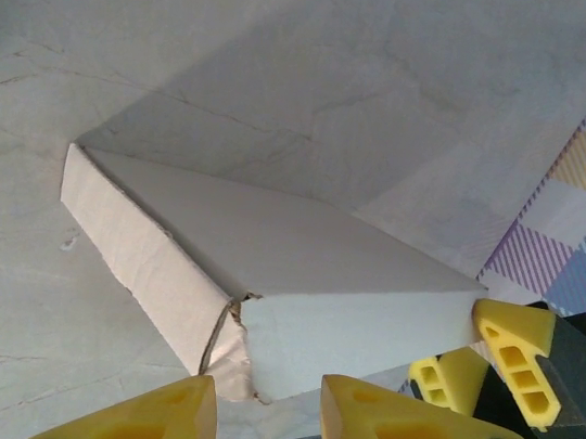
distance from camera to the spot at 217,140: 0.238 m.
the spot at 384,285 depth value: 0.165 m.
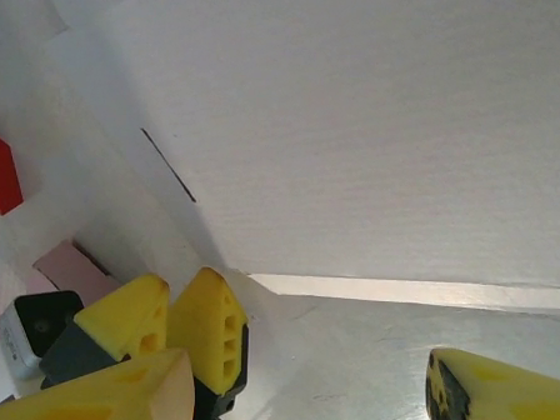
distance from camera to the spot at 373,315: 0.239 m.
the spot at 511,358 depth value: 0.205 m.
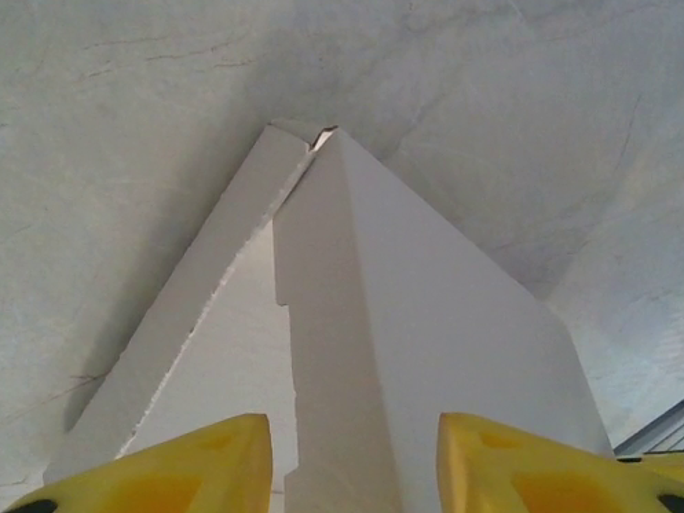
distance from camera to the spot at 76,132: 0.138 m.
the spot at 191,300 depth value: 0.153 m.
